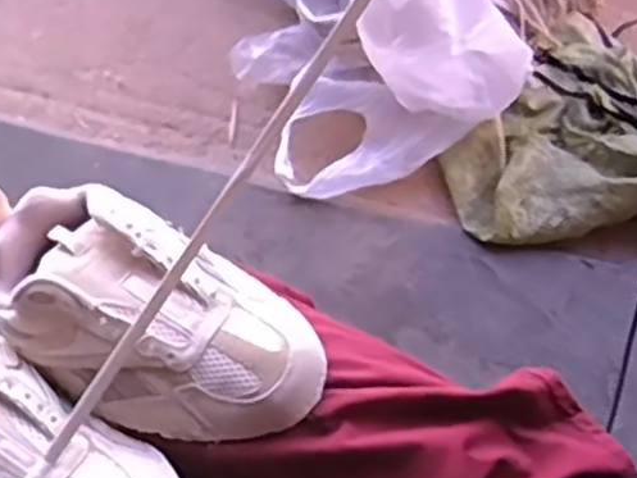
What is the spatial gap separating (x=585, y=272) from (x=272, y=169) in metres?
0.406

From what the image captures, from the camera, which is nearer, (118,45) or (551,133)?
(551,133)

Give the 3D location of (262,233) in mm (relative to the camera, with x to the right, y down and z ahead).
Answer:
(-71, -5, 1058)

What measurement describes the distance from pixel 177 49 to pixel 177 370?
2.556ft

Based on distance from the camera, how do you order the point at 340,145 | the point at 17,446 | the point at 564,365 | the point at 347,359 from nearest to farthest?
1. the point at 17,446
2. the point at 347,359
3. the point at 564,365
4. the point at 340,145

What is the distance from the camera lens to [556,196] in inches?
40.31

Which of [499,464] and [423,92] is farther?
[423,92]

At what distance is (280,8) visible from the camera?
3.910 ft

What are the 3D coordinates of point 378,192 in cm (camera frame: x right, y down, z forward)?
(7.7, -5.8, 109.0)

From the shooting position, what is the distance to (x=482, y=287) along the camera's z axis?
1029 millimetres

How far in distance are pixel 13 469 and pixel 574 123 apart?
0.818m

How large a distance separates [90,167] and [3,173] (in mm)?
111

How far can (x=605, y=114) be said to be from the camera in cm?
105.9

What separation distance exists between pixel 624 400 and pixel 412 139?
0.404m

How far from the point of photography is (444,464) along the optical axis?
0.498 meters

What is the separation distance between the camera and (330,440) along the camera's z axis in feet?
1.630

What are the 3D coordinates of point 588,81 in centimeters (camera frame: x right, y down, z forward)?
(34.3, -19.8, 108.8)

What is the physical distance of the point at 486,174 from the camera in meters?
1.046

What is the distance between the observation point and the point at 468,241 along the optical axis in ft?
3.451

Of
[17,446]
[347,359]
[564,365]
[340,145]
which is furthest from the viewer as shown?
[340,145]

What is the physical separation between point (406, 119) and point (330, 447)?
2.107 ft

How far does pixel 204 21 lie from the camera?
3.926ft
